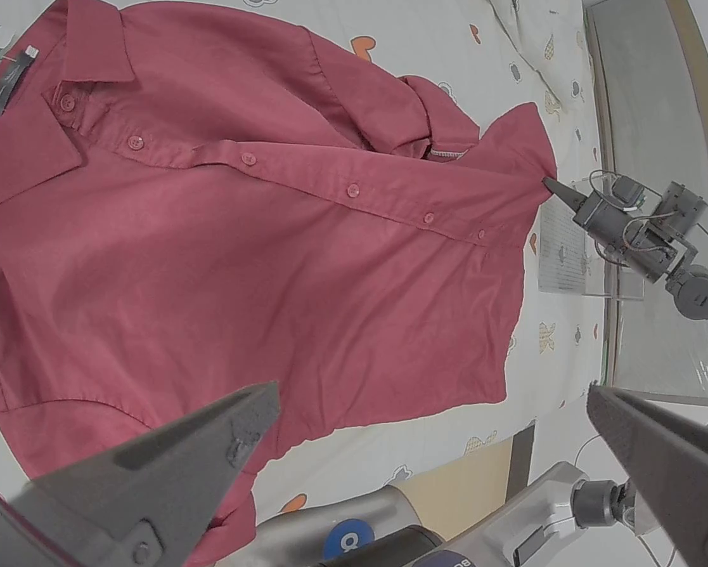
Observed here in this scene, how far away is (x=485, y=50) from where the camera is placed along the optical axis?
46.0 centimetres

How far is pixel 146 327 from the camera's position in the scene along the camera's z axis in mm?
224

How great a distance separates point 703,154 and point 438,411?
40.99 inches

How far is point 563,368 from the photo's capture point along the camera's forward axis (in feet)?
2.105

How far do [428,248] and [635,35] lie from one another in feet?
4.078

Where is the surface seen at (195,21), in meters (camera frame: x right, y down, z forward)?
(-0.146, -0.208, 0.217)

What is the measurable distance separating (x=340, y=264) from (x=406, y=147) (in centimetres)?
14.1

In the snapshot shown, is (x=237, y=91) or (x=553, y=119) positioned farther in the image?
(x=553, y=119)

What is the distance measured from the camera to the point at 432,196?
343mm

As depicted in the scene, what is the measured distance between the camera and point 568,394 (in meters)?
0.668

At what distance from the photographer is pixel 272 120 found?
10.39 inches

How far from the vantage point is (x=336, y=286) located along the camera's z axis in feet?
1.084

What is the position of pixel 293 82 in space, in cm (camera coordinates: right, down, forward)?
(-6.2, -17.9, 26.9)

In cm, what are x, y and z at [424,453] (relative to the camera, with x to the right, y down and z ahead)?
(8.5, 22.9, 41.7)

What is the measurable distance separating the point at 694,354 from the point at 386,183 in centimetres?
100.7

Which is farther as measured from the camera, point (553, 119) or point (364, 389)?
point (553, 119)

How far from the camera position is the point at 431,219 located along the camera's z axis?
36.5 cm

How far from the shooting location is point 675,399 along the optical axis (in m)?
0.624

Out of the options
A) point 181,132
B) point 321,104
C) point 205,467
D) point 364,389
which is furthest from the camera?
point 364,389

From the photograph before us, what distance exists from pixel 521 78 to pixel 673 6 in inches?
35.90

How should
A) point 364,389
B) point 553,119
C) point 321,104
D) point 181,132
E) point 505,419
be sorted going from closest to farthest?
1. point 181,132
2. point 321,104
3. point 364,389
4. point 505,419
5. point 553,119

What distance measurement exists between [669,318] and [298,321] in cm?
102.3
